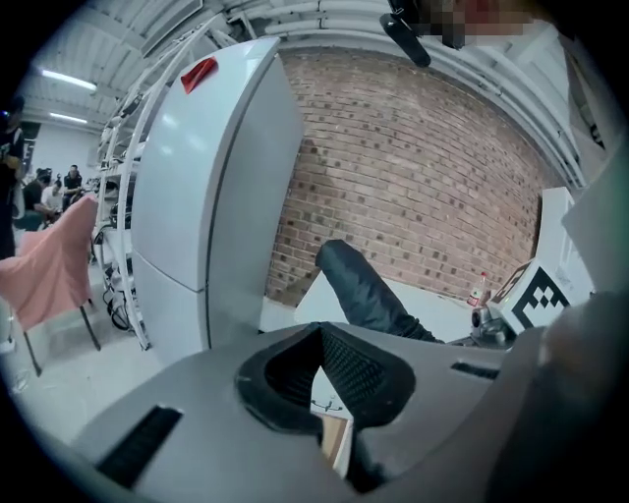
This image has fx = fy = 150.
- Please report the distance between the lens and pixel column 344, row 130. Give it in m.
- Looks like 0.754 metres.
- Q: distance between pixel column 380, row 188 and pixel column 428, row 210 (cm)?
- About 31.9 centimetres apart.
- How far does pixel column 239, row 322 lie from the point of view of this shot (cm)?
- Its depth is about 67.0 centimetres.
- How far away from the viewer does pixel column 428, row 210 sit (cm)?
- I'd say 74.5 centimetres.
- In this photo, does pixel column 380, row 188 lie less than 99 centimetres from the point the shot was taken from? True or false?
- True
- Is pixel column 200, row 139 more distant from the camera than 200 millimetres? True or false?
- True
